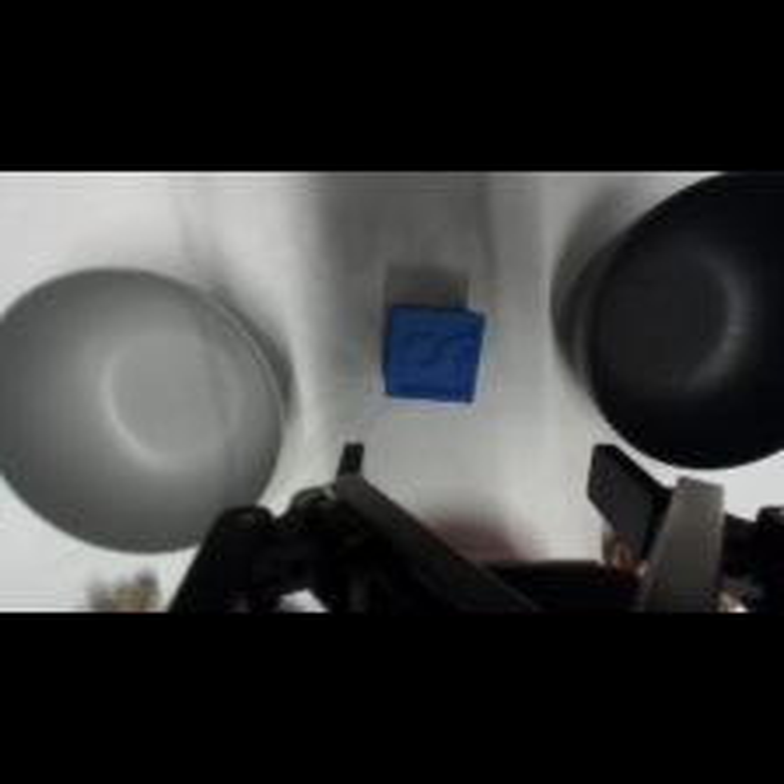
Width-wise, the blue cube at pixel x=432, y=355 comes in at 5 cm.
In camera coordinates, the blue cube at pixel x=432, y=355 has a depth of 26 cm.
